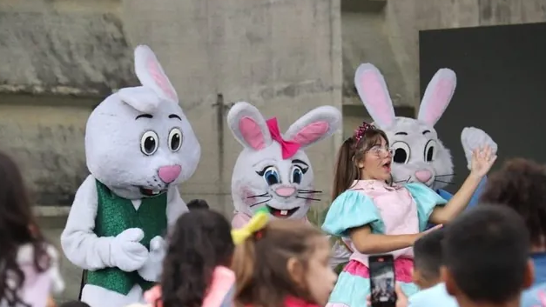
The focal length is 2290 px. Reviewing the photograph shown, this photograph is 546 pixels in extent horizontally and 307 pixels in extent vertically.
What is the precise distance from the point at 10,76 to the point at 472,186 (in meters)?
1.75

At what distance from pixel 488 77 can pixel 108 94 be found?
129cm

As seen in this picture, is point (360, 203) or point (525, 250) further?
point (360, 203)

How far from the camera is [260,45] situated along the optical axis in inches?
310

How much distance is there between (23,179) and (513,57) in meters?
1.77

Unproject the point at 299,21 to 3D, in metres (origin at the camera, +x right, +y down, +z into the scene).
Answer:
(0.09, -0.45, 7.79)

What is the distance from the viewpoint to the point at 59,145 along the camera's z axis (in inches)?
306

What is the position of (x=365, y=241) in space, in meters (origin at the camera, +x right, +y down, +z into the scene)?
(0.29, 0.27, 7.12)

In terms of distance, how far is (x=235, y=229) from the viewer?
697 centimetres

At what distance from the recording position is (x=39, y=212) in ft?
23.0

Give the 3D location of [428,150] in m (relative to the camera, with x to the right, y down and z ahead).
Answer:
(0.52, -0.01, 7.63)

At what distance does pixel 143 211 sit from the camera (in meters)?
7.48

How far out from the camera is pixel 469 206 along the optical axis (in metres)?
6.61

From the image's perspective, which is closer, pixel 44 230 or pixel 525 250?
pixel 525 250

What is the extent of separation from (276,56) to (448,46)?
593mm

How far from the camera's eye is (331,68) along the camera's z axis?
25.5 ft

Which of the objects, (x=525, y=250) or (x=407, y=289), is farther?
(x=407, y=289)

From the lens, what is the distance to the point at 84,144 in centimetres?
771

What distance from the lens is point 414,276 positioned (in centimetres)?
663

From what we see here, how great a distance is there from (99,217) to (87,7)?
0.83 metres

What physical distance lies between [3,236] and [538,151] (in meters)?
1.65
